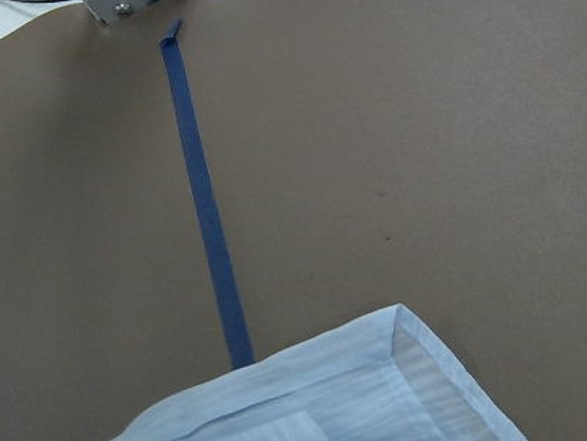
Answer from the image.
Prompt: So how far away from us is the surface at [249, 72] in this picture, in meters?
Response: 0.344 m

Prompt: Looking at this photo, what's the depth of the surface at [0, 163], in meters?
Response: 0.370 m

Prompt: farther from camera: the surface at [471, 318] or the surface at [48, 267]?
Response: The surface at [48, 267]

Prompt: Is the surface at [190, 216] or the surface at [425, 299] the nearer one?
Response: The surface at [425, 299]

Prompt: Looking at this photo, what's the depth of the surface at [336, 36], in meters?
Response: 0.337 m

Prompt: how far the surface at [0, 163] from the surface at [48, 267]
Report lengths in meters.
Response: 0.078 m

